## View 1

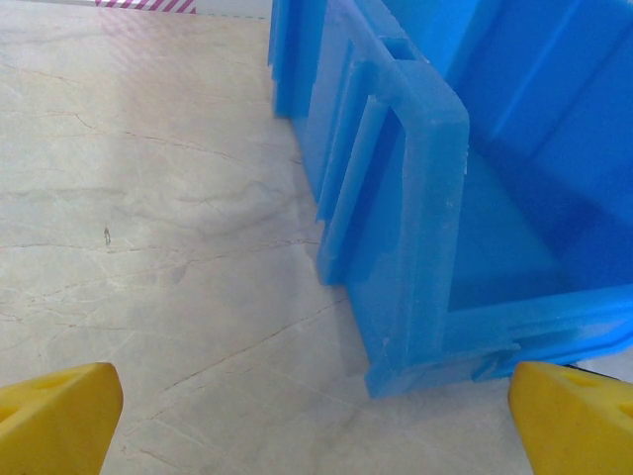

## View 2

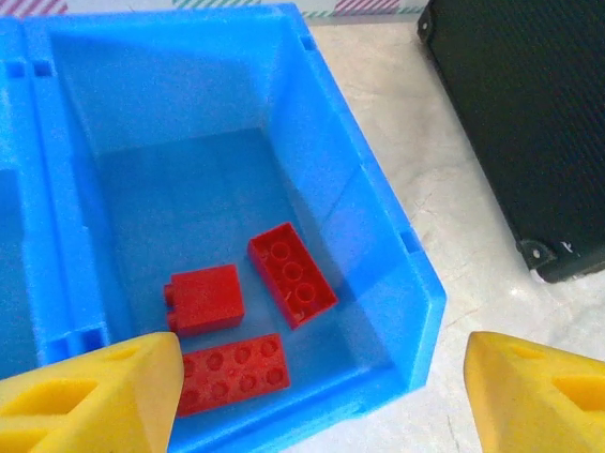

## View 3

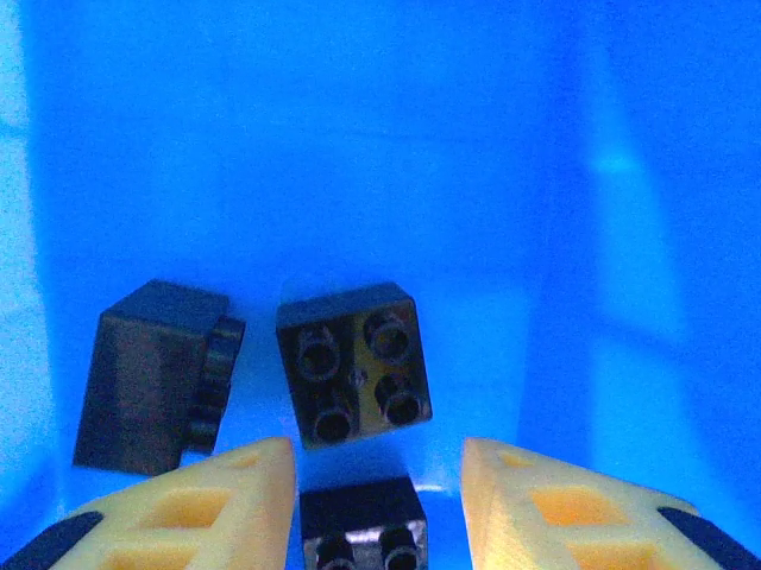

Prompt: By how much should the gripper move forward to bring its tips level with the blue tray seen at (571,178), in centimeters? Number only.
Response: 5.1

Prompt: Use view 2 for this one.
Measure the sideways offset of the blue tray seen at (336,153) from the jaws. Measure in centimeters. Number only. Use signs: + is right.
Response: 1.0

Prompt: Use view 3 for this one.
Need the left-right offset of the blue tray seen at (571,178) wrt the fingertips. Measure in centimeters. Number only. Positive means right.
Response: 5.0

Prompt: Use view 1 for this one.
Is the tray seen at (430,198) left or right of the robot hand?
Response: right

